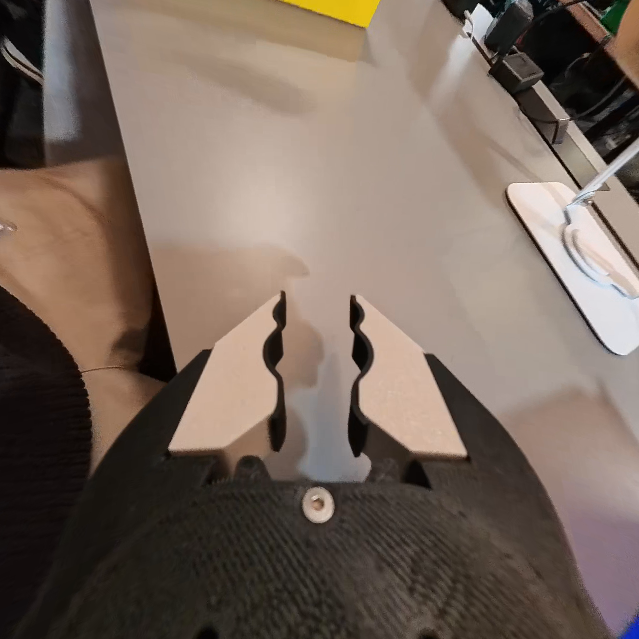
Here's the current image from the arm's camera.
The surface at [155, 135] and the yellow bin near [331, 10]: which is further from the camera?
the yellow bin near [331, 10]
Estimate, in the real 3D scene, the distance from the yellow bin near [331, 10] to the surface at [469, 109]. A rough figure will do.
roughly 9 in
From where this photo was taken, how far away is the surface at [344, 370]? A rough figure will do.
roughly 7 in
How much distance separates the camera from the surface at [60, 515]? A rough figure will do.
roughly 6 in
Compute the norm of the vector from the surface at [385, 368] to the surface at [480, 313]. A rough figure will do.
roughly 7 in
